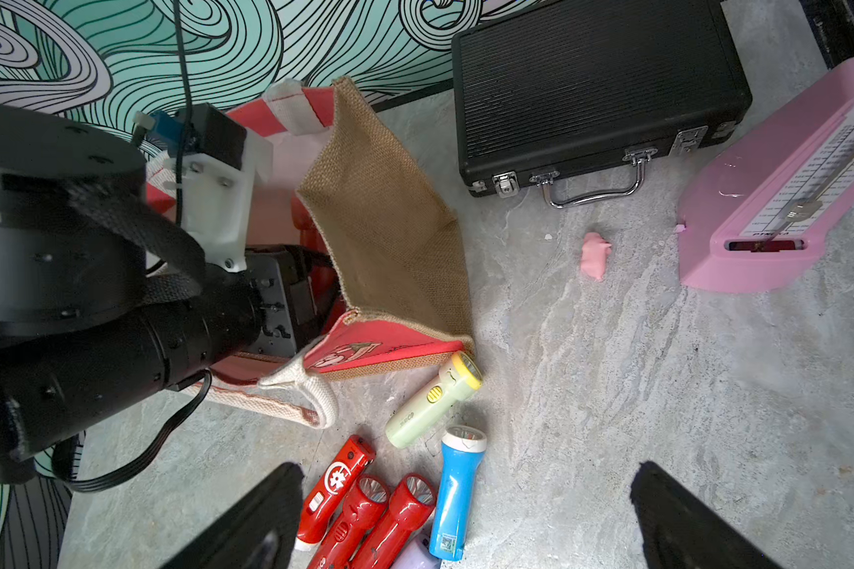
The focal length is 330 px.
the pink metronome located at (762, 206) relative to the jaws, all three axes please
Answer:
Right: 22.9 cm / up: 3.0 cm / forward: 19.3 cm.
Which horizontal and vertical shift centers the end effector on the black hard case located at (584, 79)?
Answer:
Right: 14.0 cm / up: 12.2 cm.
Which way is the blue flashlight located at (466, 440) from the fingertips, left or right, and how far?
Answer:
Right: 0.6 cm.
How far must I push the gripper forward so the fingertips line up with the black hard case?
Answer:
37.9 cm.
How far in the gripper's pointing direction does the blue flashlight lie beyond the fingertips?
Answer:
17.9 cm.
